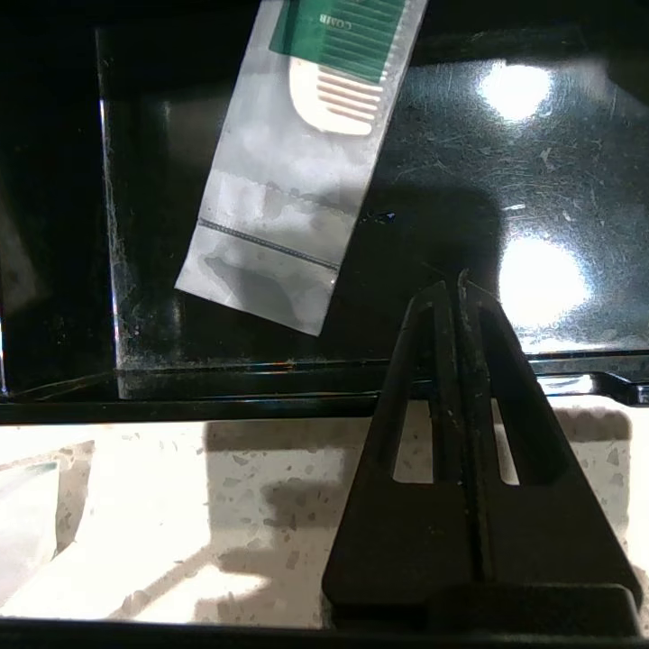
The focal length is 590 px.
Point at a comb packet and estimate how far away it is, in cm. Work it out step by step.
Pixel: (276, 190)
Edge pixels: (223, 121), (373, 170)
Apparent size = sqrt((373 - 223)^2 + (170 - 121)^2) = 158 px
True size: about 4.1 cm
Depth = focal length * true size / apparent size = 590 * 4.1 / 158 = 15.3 cm
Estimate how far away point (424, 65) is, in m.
0.146
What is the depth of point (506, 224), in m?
0.148
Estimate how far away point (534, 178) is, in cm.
14.7
